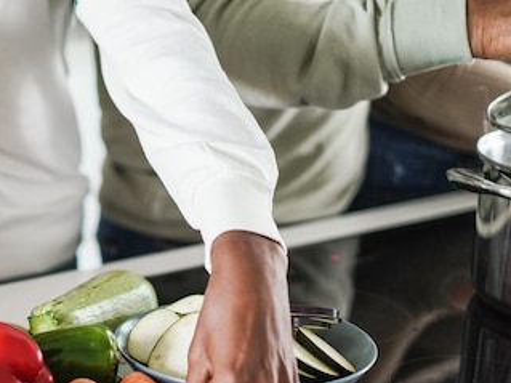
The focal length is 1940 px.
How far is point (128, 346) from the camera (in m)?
1.65
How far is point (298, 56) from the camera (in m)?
2.08
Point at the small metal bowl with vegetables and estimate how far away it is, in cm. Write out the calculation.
Pixel: (311, 343)
Opposite edges: (116, 334), (375, 359)
Size in pixels = sqrt((375 - 116)^2 + (359 - 334)^2) = 260 px
Actual size ≈ 21.6 cm
Distance from the camera = focal length * actual size / size in pixels = 1940 * 21.6 / 260 = 161.2 cm
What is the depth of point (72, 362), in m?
1.61
